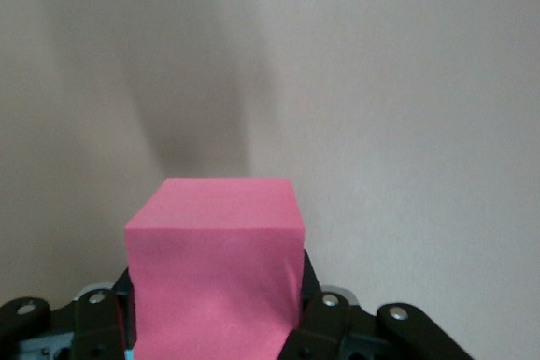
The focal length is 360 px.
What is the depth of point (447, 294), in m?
0.266
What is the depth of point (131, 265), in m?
0.120
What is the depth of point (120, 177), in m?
0.271
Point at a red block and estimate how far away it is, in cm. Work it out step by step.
Location: (216, 245)
Edges: (129, 269), (302, 269)
Size in pixels = 302 - 129 = 173 px
Physical size ≈ 5.7 cm
Distance = focal length · physical size / size in pixels = 360 · 5.7 / 173 = 11.9 cm
